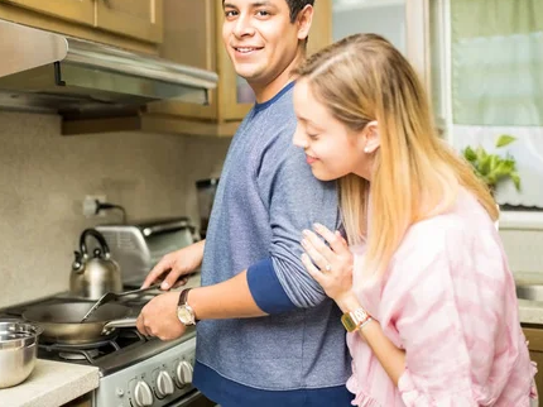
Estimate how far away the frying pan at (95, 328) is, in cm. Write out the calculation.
Opposite edges: (22, 318), (136, 318)
Real size ≈ 26.2 cm
Size in pixels = 136 − 22 = 114 px
Focal length ≈ 710 px
Distance = focal length × real size ÷ size in pixels = 710 × 26.2 ÷ 114 = 163.2 cm
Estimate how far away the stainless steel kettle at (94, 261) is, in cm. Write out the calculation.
Opposite edges: (94, 228), (94, 300)
Real size ≈ 21.5 cm
Size in pixels = 300 − 228 = 72 px
Distance = focal length × real size ÷ size in pixels = 710 × 21.5 ÷ 72 = 212.0 cm
